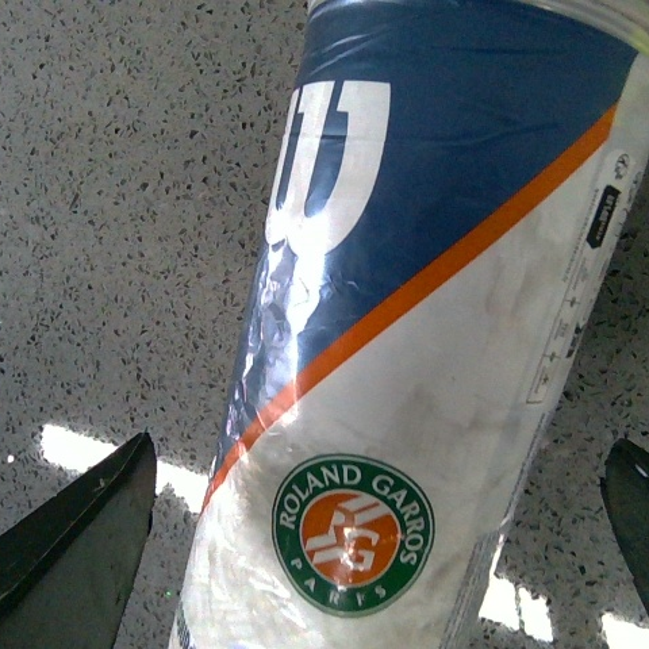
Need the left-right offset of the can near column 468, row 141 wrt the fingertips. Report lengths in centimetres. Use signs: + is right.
1.2
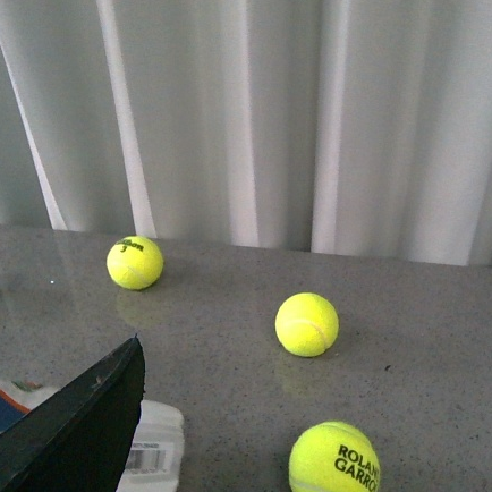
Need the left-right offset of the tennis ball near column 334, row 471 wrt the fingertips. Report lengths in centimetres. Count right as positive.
2.3
